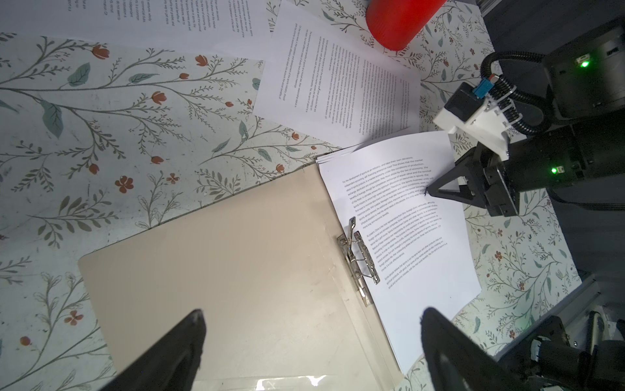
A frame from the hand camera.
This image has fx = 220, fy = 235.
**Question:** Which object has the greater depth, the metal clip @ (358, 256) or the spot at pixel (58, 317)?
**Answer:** The metal clip @ (358, 256).

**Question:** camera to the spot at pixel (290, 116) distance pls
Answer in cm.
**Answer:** 32.5 centimetres.

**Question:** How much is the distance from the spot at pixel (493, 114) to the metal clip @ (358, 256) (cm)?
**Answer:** 23.0 centimetres.

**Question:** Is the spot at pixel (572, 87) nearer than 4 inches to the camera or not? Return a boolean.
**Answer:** False

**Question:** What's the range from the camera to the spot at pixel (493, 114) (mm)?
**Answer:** 249 millimetres.

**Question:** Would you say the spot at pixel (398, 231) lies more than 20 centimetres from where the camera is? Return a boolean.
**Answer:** True

